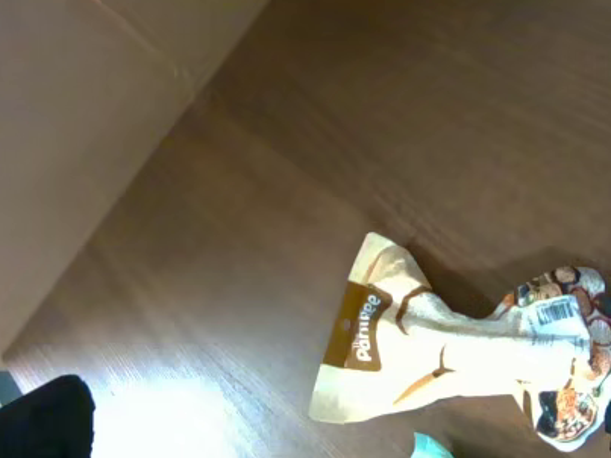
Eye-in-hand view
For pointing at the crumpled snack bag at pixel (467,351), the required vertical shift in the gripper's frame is down.
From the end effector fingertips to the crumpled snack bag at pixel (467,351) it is 266 mm.
